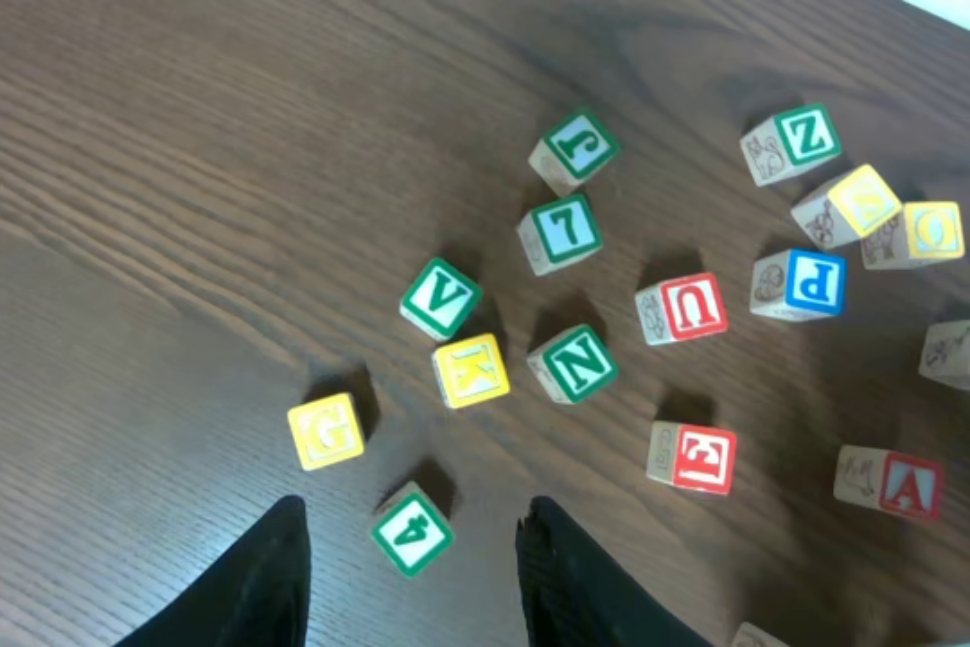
[INFO] the yellow-edged block near <324, 421> horizontal side vs hand: left
[INFO] the yellow-edged block near <324, 421> forward offset from the fingertips along the gripper's axis (centimeters): 15.8
